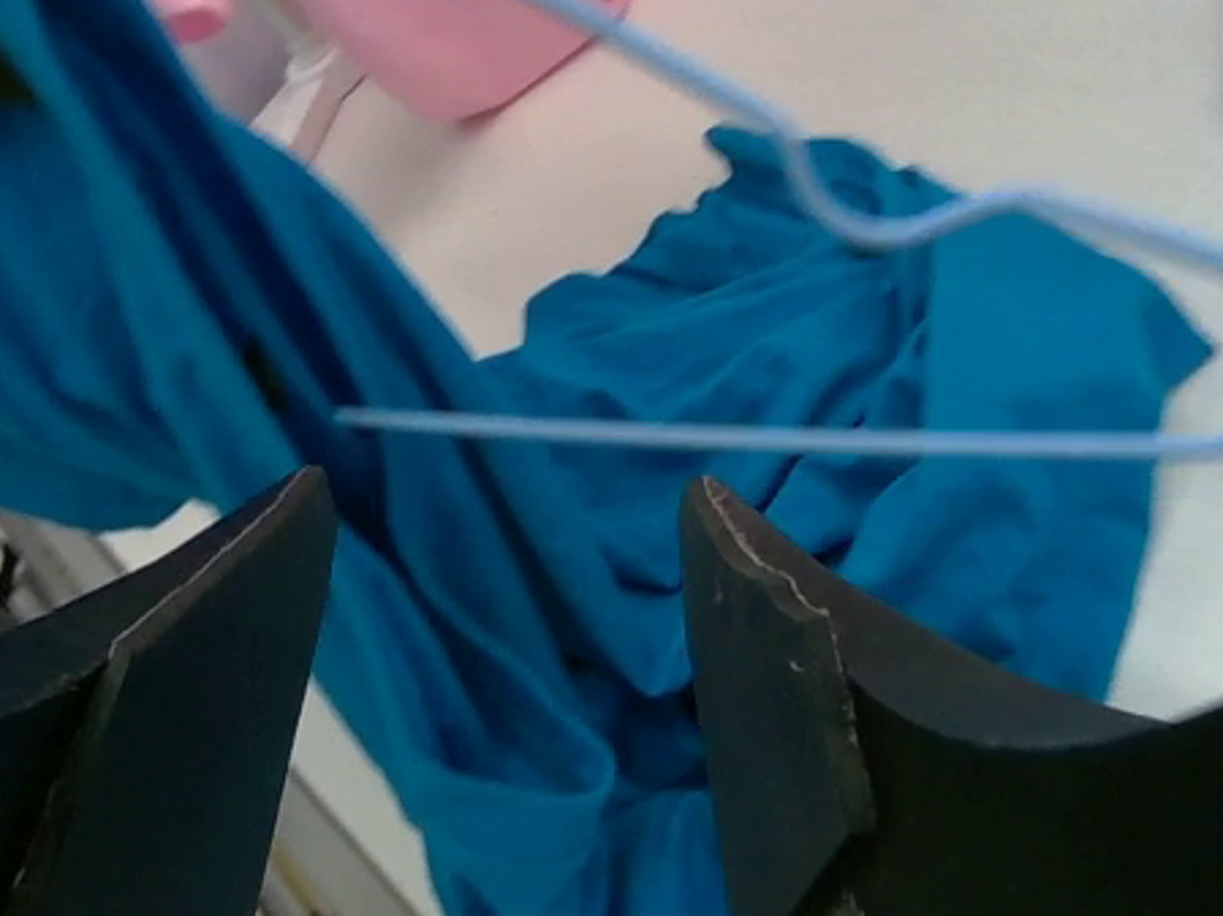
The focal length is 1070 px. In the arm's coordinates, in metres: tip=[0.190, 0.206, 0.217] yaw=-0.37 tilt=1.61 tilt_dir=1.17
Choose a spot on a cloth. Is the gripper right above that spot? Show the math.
Cloth: pixel (88, 305)
Going straight down, the gripper lands at: (943, 887)
Gap right in the picture: about -0.092 m
Gap up in the picture: about 0.072 m
Picture right, in the arm's axes = (cos(yaw), sin(yaw)) = (cos(-0.37), sin(-0.37)) = (0.932, -0.362)
Picture up, in the arm's axes = (-sin(yaw), cos(yaw)) = (0.362, 0.932)
Move = gap right * picture right + gap up * picture up = -0.092 * (0.932, -0.362) + 0.072 * (0.362, 0.932) = (-0.060, 0.100) m
New position = tip + move = (0.190, 0.206) + (-0.060, 0.100) = (0.130, 0.306) m
Distance to move = sqrt((-0.060)^2 + 0.100^2) = 0.117 m
Lined up (within 0.02 m)? 0.117 >= 0.02, so no
